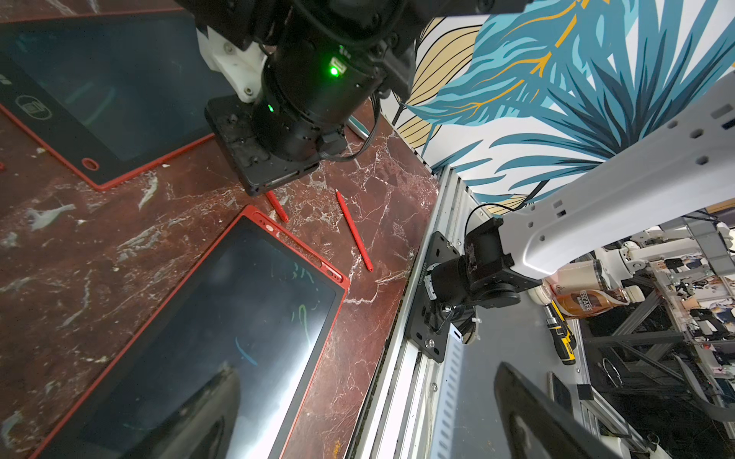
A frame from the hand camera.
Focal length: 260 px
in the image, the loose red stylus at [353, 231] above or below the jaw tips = above
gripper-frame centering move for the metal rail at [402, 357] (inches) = 2 to the right, 8 down
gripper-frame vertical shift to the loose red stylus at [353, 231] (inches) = 3 down
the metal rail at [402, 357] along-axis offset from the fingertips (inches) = 6
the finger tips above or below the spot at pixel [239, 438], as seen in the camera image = above
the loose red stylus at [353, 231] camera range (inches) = 14
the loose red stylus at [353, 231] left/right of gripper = left
